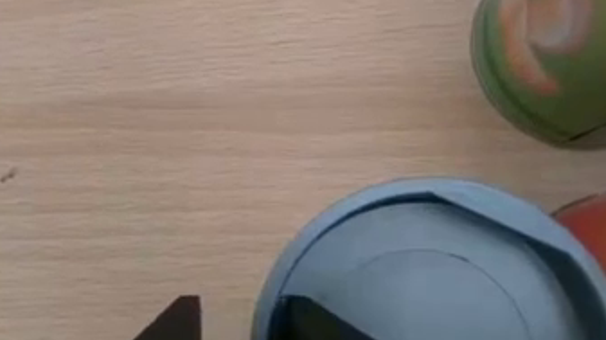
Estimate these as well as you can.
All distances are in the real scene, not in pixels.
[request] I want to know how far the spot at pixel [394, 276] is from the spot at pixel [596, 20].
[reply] about 3.4in
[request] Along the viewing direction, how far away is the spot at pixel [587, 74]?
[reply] about 6.6in
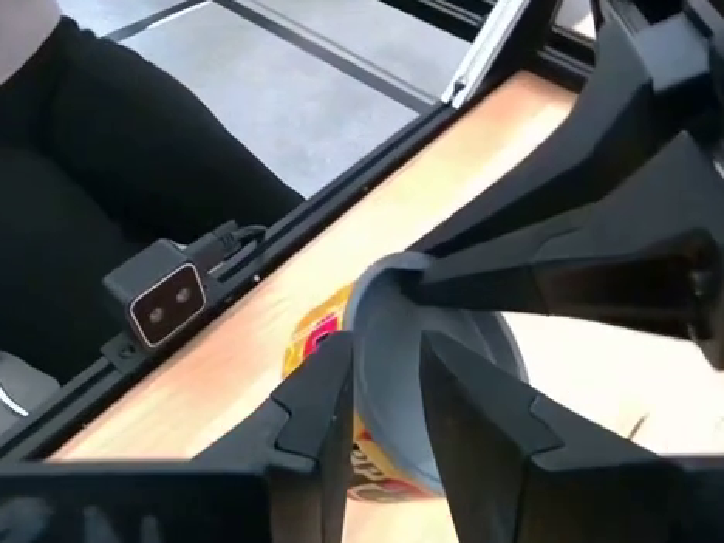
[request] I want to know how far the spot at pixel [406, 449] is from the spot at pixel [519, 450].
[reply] about 2.5in
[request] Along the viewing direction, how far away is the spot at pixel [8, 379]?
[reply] about 41.5in
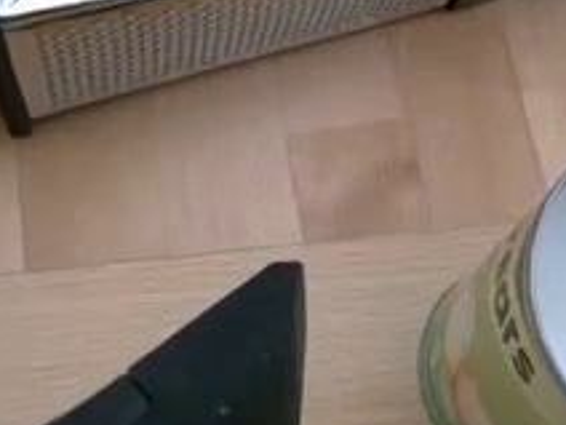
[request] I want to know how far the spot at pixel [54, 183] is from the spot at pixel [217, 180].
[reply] about 2.2in
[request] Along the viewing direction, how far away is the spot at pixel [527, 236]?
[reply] about 6.5in
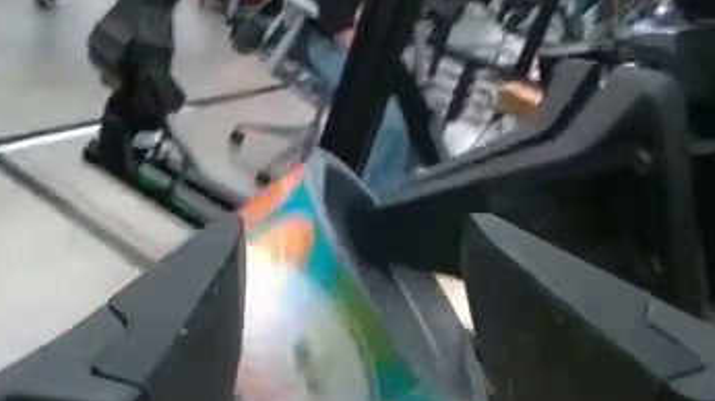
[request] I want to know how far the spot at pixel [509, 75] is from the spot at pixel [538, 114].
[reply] about 72.2in
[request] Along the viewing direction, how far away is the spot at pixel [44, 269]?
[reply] about 66.8in
